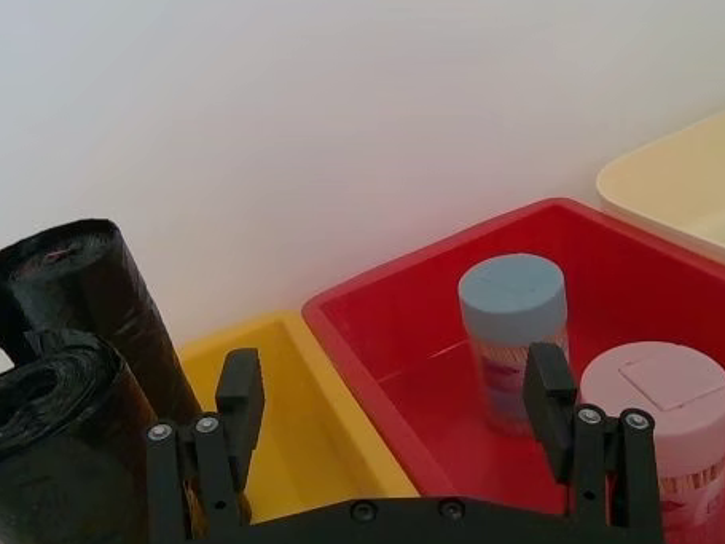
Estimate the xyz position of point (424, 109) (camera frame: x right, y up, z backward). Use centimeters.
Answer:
(3.9, 10.0, -39.0)

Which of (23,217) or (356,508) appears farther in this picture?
(23,217)

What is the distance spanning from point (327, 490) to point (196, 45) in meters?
0.241

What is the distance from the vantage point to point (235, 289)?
1.236ft

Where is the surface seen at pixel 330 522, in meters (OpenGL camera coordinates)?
(-0.006, -0.047, -0.116)

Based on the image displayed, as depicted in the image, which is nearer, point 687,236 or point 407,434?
point 407,434

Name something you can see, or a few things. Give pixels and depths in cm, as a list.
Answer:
- garbage bag (34, 453): 14.2 cm

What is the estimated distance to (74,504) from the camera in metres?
0.150

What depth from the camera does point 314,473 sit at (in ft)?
1.132

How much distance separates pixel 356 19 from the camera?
0.351 m

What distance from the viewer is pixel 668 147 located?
435 mm

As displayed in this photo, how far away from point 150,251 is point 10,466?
0.217 m

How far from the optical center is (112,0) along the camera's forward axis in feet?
0.981

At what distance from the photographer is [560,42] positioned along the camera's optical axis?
410 mm

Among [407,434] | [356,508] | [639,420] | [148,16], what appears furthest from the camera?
[148,16]

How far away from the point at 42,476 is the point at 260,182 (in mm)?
239

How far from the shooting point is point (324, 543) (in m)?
0.112

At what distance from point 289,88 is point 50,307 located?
0.184 m
